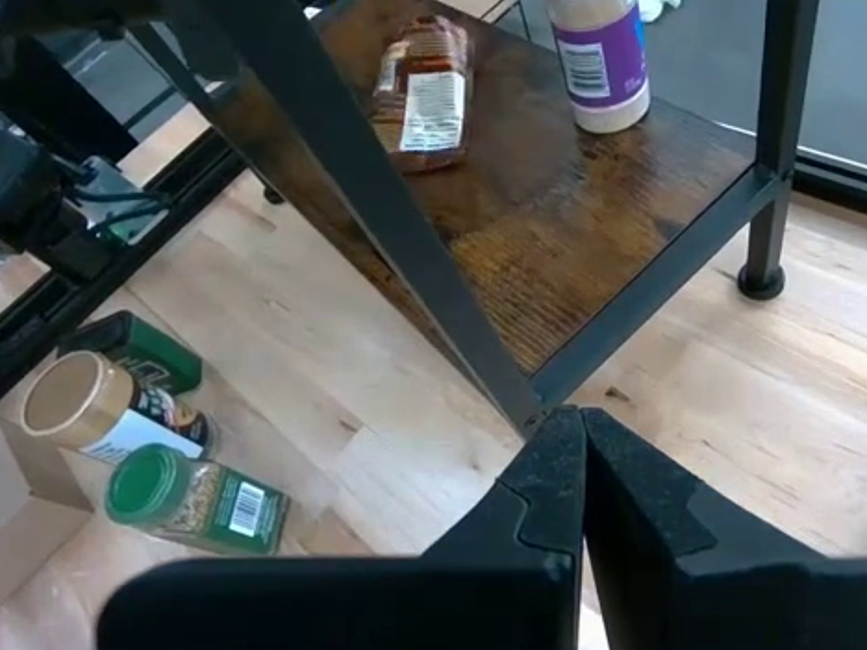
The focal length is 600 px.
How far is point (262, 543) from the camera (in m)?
0.385
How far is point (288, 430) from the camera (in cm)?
45.0
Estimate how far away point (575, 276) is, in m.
0.313
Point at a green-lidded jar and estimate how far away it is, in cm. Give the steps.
Position in the image: (193, 502)
Endpoints: (112, 475), (280, 531)
Span in pixels = sqrt((280 - 112)^2 + (531 - 475)^2) = 177 px
Real span: about 11.0 cm
Distance = focal length * real span / span in pixels = 600 * 11.0 / 177 = 37.3 cm
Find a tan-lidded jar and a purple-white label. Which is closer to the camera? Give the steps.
Tan-lidded jar: pixel (91, 410), depth: about 36.2 cm
Purple-white label: pixel (601, 54), depth: about 31.8 cm
Compare the depths: 31.8 < 36.2
Answer: purple-white label
